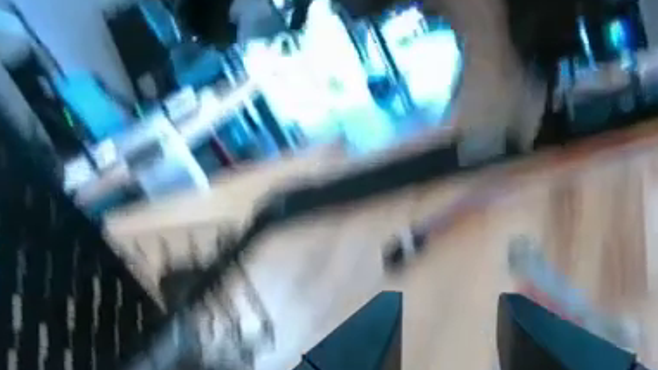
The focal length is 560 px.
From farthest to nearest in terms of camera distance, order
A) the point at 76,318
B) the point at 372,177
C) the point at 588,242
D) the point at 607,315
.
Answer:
the point at 372,177
the point at 76,318
the point at 588,242
the point at 607,315

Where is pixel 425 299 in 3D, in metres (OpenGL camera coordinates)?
(0.074, -0.087, -0.414)

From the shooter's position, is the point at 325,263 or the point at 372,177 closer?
the point at 325,263

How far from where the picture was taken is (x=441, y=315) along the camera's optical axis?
0.388 meters

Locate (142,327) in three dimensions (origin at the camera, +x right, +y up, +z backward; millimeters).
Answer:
(-148, -115, -465)

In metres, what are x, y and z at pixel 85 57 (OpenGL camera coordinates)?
(-1.704, 0.890, -4.267)

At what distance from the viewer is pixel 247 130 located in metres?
4.232

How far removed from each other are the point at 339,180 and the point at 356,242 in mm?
160

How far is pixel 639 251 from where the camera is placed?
0.336 meters

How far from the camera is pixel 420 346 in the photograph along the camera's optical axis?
1.211 ft

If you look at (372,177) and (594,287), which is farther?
(372,177)

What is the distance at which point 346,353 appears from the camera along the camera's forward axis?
0.251 ft

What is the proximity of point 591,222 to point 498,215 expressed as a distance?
90 millimetres

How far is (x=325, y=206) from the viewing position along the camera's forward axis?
26.60 inches

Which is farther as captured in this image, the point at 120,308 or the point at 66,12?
the point at 66,12

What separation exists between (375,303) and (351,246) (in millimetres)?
465

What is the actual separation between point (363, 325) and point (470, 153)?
1.636 feet

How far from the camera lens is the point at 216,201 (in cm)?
104.9

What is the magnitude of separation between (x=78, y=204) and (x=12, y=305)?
8.6 cm

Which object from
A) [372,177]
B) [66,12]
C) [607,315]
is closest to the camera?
[607,315]

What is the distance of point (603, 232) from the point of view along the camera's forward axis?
0.371 metres

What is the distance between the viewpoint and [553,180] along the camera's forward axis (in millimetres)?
468

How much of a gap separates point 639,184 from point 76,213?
0.427 meters
